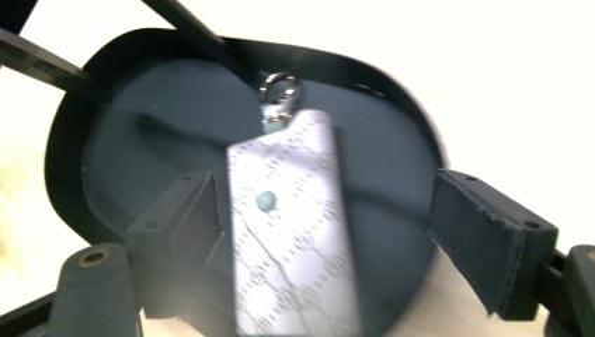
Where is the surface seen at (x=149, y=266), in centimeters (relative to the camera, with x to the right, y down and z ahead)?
(-3.2, 2.2, 6.7)

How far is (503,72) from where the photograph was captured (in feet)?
0.485

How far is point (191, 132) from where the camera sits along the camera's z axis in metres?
0.217

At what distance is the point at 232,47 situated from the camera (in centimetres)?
18.5

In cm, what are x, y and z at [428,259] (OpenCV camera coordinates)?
(6.0, 4.2, 13.9)

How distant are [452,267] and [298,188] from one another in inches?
3.14

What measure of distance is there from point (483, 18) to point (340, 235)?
0.441 feet

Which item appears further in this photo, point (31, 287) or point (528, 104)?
point (31, 287)

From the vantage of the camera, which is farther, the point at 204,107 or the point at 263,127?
the point at 204,107

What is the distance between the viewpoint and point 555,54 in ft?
0.462

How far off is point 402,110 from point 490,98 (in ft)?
0.135

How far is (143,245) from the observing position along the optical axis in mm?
65

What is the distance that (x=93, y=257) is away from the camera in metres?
0.064

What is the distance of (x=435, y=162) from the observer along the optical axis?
0.146 meters

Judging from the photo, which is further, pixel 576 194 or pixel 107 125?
pixel 107 125

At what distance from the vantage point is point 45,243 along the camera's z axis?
255 millimetres

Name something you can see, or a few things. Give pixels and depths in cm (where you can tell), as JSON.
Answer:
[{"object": "small green snap stud", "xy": [267, 202], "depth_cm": 16.1}, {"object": "metal ring", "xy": [279, 87]}]

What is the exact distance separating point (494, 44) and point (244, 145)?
14.2 centimetres
